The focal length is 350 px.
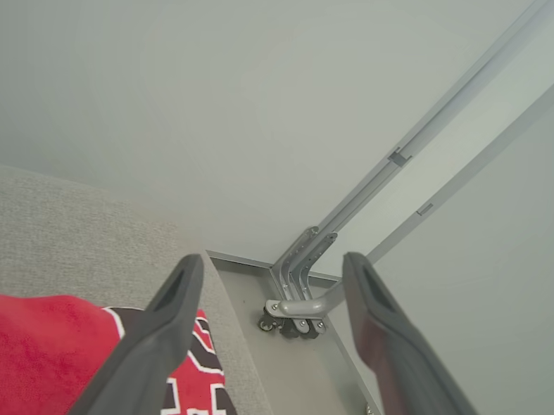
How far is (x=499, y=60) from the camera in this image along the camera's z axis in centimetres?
61.6

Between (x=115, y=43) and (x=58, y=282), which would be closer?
(x=58, y=282)

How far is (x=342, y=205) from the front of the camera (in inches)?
29.66

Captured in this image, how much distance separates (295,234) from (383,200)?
0.202 m

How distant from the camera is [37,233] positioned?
7.93 inches

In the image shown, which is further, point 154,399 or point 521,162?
point 521,162

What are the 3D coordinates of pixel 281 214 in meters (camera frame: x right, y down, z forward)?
(0.010, 0.014, 0.715)

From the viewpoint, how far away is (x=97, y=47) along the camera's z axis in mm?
429

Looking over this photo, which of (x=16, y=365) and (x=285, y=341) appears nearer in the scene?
(x=16, y=365)

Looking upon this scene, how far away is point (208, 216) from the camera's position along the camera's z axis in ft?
2.153

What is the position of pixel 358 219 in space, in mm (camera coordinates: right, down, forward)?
(180, 28, 775)

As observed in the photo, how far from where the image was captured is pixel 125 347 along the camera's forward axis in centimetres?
7.1

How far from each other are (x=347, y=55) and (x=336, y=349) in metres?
0.664

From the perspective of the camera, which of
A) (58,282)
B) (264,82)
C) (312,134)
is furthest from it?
(312,134)

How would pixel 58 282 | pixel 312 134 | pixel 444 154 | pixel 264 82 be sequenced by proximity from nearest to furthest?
1. pixel 58 282
2. pixel 264 82
3. pixel 312 134
4. pixel 444 154

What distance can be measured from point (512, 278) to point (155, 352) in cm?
64.7

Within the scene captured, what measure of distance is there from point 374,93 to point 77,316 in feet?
1.906

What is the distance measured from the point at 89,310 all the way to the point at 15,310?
2.6 centimetres

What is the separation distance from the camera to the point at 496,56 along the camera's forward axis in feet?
2.028

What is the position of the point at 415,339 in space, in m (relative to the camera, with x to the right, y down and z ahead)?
(0.030, 0.029, 0.075)

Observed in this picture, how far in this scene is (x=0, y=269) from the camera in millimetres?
169

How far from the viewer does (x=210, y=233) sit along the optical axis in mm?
687

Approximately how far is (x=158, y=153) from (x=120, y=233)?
32.2cm
